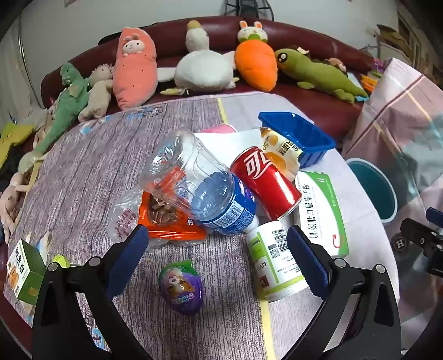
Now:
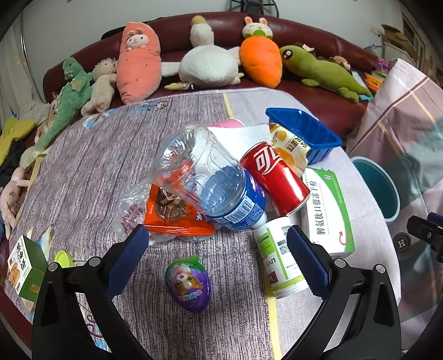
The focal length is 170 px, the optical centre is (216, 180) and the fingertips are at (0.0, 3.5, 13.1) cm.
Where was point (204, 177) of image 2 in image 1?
[191, 183]
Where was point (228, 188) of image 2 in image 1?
[216, 193]
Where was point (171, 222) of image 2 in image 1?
[163, 227]
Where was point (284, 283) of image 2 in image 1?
[275, 287]
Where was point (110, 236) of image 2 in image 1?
[105, 241]
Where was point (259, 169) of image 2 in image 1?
[249, 174]
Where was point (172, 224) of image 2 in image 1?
[164, 229]
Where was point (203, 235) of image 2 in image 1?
[195, 239]
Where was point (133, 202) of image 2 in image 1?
[126, 207]
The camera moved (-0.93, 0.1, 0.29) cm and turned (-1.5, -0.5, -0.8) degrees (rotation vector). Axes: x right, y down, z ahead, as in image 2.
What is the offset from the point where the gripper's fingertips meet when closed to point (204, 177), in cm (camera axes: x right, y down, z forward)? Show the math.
In image 1: (191, 183)
Lens distortion: too large to triangulate
Depth ≈ 13.8 cm
Right of the camera = (x - centre x) * depth / focal length = (204 - 216) * 13.8 / 170 = -1.0 cm
Down from the camera = (y - centre y) * depth / focal length = (177 - 180) * 13.8 / 170 = -0.2 cm
From the fingertips = (right, down, depth) - fingertips = (-1.0, -0.2, 13.8) - (0.0, 3.5, 13.1) = (-1.0, -3.7, 0.7) cm
Between the fingers? no
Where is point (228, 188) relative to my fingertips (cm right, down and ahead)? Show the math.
In image 1: (216, 193)
Lens distortion: small
Corrected for the turn = (216, 193) rotated by (1.5, 0.5, 0.8) degrees = (217, 189)
Parallax in x = 217 - 228 = -11 px
Pixels from centre = 217 - 216 = 1 px
Depth = (focal length * move right - pixels from centre * move ahead) / parallax = (170 * (-0.93) - 1 * 0.29) / (-11) = (-158.1 - 0.29) / (-11) = -158.39 / (-11) = 14.4 cm
Right of the camera = (x - centre x) * depth / focal length = (228 - 216) * 14.4 / 170 = 1.0 cm
Down from the camera = (y - centre y) * depth / focal length = (188 - 180) * 14.4 / 170 = 0.7 cm
From the fingertips = (right, down, depth) - fingertips = (1.0, 0.7, 14.4) - (0.0, 3.5, 13.1) = (1.0, -2.8, 1.3) cm
Between the fingers? no
